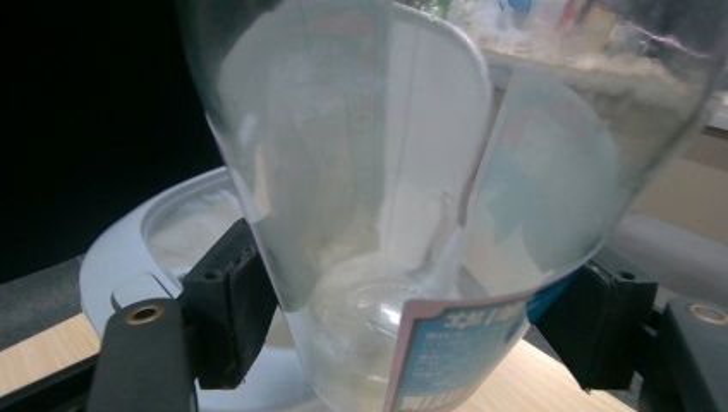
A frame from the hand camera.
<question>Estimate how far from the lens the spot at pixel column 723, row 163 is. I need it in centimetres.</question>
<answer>112.7 cm or so.</answer>
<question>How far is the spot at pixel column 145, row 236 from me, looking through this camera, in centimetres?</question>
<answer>Depth: 22.1 cm.</answer>
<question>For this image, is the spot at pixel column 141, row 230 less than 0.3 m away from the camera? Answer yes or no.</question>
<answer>yes</answer>
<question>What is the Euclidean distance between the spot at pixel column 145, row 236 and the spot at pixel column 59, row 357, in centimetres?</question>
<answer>30.4 cm or so.</answer>
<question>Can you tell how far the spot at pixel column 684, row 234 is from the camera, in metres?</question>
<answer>I'd say 1.795 m.</answer>
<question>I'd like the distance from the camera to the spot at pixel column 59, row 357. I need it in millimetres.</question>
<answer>I'd say 400 mm.</answer>
